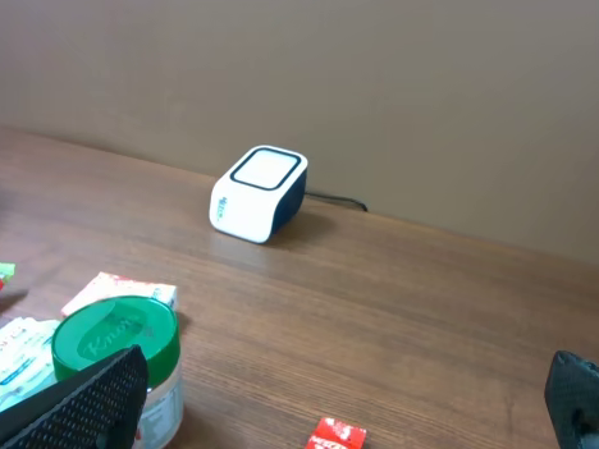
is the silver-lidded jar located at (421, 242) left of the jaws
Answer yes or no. No silver-lidded jar in view, so I can't say.
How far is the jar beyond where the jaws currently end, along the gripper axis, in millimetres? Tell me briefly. Looks like 123 mm.
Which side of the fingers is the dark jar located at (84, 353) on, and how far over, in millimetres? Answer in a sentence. This image doesn't seem to have a dark jar in it.
